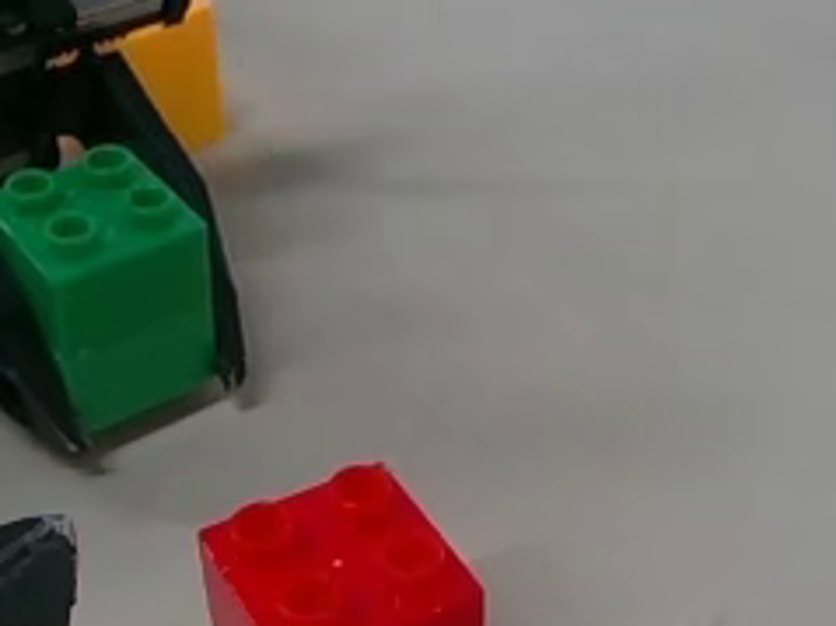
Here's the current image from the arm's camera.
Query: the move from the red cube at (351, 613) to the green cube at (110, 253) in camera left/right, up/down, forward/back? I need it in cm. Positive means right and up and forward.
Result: -4.4, +5.5, +6.2
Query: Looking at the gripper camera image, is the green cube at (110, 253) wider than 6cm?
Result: no
